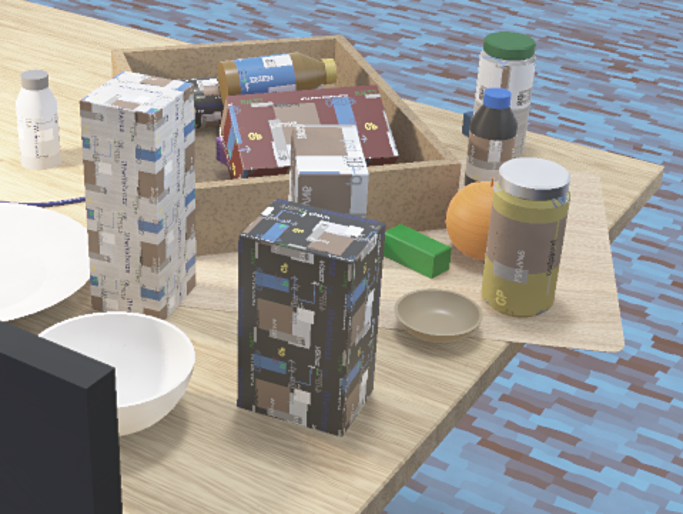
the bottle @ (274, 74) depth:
1.43 metres
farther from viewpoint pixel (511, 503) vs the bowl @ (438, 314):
Pixel (511, 503)
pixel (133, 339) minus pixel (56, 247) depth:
-0.18 metres
